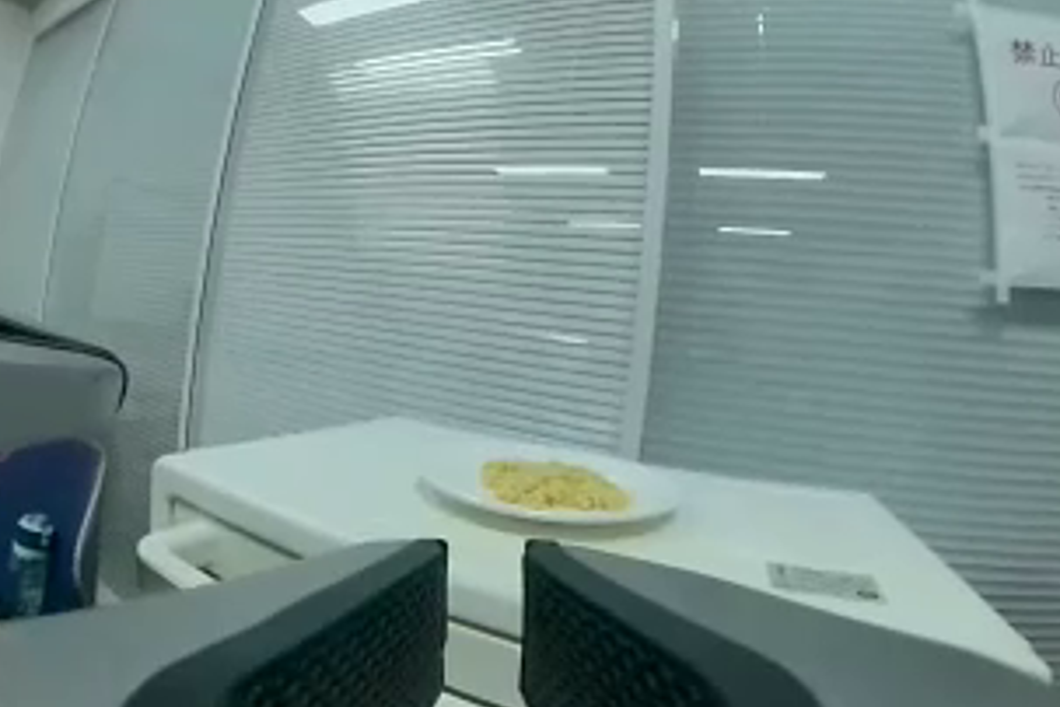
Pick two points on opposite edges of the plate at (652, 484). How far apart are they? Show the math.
True span ≈ 14.1 cm
Opposite edges: (424, 477), (675, 496)
Span in pixels = sqrt((675 - 424)^2 + (496 - 477)^2) = 252 px
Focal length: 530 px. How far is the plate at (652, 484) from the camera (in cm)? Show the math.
Depth = focal length * true span / span in pixels = 530 * 14.1 / 252 = 29.7 cm
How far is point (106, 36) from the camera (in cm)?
177.6
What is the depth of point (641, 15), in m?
0.841
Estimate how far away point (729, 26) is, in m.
0.775
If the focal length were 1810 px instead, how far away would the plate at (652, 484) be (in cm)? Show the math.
Depth = focal length * true span / span in pixels = 1810 * 14.1 / 252 = 101.3 cm
